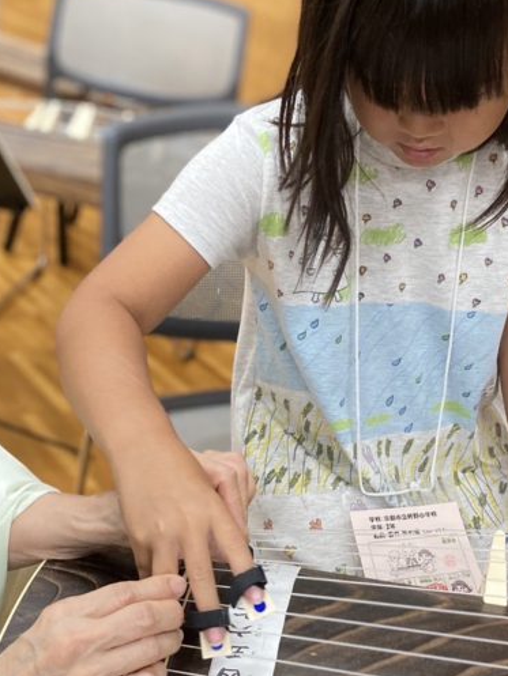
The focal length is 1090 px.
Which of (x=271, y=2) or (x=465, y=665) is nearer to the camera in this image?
(x=465, y=665)

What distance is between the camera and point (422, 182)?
3.86ft

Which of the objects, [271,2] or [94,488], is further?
[271,2]

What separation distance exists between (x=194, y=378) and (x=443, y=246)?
896mm

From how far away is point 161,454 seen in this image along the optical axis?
35.9 inches

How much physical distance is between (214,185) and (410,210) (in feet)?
0.71

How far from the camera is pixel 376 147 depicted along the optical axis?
1.16 metres

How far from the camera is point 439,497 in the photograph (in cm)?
120

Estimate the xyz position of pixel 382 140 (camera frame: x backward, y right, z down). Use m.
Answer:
(-1.03, 0.12, -0.19)

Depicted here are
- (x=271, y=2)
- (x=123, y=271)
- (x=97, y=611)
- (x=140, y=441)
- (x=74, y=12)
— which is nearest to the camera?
(x=97, y=611)

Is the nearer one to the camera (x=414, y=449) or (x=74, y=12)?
(x=414, y=449)

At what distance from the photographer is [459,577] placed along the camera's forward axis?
984 millimetres

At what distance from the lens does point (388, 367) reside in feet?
3.97

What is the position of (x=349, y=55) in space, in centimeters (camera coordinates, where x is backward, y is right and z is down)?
(-96, 8, -25)

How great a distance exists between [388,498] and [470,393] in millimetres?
152

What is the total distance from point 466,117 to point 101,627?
0.53 meters

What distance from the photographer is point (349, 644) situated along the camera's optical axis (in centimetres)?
82

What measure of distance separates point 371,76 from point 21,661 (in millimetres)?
554

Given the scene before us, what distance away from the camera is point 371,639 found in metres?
0.83

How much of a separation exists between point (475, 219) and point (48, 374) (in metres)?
1.83

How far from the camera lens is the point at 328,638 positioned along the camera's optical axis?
82cm

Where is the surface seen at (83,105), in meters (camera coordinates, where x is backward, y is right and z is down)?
(-2.75, -0.43, -0.58)

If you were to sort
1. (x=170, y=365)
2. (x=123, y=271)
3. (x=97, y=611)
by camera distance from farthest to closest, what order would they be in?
(x=170, y=365), (x=123, y=271), (x=97, y=611)
